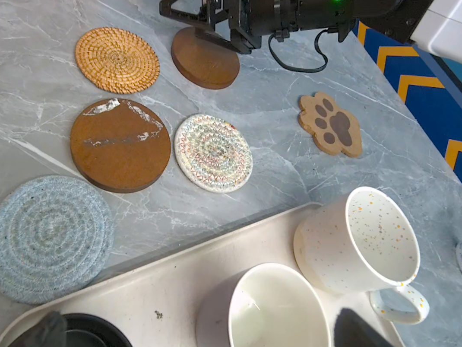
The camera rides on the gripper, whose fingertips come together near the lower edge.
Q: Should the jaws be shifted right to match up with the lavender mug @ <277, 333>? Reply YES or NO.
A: YES
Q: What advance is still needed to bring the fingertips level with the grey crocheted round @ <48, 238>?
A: That'd be 14.6 centimeters.
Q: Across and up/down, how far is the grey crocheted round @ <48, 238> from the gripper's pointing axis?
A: The gripper should go 13.5 centimeters left and 8.8 centimeters down.
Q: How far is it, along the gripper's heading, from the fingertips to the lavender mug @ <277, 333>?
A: That'd be 11.2 centimeters.
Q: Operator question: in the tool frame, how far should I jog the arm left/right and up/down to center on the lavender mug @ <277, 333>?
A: To center the lavender mug @ <277, 333> on the tool axis, the gripper moves 7.3 centimeters right and 16.7 centimeters down.
